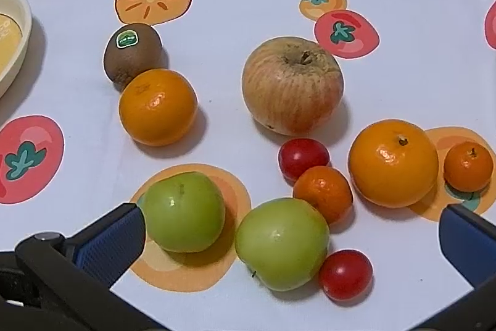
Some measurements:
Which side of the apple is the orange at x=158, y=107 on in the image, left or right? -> left
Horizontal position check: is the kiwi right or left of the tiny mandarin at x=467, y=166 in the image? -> left
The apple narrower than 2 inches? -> No
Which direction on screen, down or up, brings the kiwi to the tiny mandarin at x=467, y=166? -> down
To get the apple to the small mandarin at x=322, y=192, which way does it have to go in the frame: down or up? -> down
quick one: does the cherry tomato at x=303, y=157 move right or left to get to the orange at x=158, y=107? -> left
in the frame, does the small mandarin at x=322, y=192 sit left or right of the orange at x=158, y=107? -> right
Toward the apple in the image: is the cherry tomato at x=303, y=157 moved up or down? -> up
